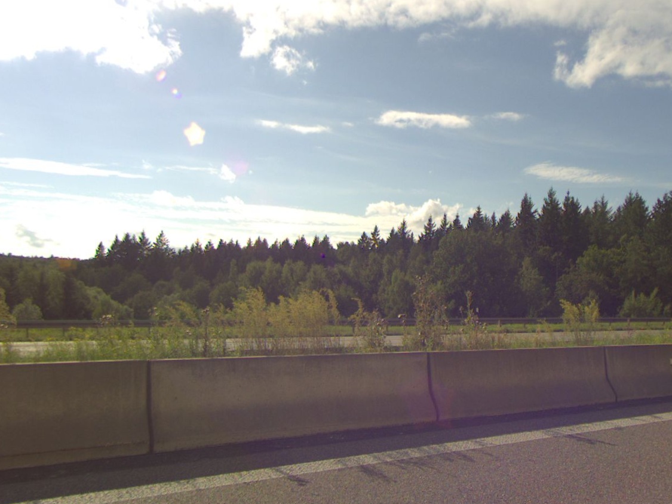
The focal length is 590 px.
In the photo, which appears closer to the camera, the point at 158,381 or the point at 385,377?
the point at 158,381

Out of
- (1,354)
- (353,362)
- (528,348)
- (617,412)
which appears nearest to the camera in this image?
(1,354)

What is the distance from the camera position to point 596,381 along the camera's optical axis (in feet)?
29.3

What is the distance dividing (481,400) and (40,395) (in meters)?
5.20

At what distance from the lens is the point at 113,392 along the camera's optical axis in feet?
18.8

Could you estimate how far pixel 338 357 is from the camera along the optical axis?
695 cm

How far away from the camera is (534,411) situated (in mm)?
7806

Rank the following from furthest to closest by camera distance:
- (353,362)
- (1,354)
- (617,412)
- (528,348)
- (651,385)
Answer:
(651,385), (528,348), (617,412), (353,362), (1,354)

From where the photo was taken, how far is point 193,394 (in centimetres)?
610

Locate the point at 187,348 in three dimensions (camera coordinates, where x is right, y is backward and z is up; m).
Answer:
(-1.74, -6.94, -1.09)

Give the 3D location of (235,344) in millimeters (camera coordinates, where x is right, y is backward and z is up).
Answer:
(-1306, -7616, -1152)

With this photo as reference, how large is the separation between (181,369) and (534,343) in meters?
6.43

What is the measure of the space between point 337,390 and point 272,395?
0.85 m

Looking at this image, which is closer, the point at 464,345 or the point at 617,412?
the point at 617,412

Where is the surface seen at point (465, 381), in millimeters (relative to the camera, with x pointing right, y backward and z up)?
(1757, -7803, -1686)

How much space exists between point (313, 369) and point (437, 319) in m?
2.55

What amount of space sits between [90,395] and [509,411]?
5.28 meters

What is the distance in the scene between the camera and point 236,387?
6.31 m

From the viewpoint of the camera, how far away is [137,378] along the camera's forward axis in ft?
19.3

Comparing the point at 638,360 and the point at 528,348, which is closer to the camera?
the point at 528,348

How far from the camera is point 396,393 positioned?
23.8 ft

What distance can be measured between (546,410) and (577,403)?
778 millimetres

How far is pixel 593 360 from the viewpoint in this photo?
29.8ft
